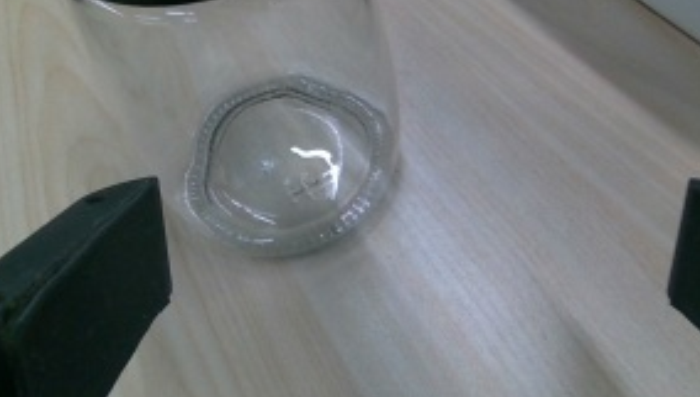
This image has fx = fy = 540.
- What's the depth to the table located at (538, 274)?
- 13.4 cm
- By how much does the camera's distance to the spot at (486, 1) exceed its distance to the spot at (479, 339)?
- 5.5 cm
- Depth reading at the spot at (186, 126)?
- 17.0 cm
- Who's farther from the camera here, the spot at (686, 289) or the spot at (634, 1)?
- The spot at (634, 1)
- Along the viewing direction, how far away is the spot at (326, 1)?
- 19.3 cm
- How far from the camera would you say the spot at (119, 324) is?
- 7.6 cm
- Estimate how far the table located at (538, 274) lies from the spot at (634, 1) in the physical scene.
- 10.9 cm
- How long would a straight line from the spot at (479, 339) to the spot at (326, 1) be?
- 13.0 cm
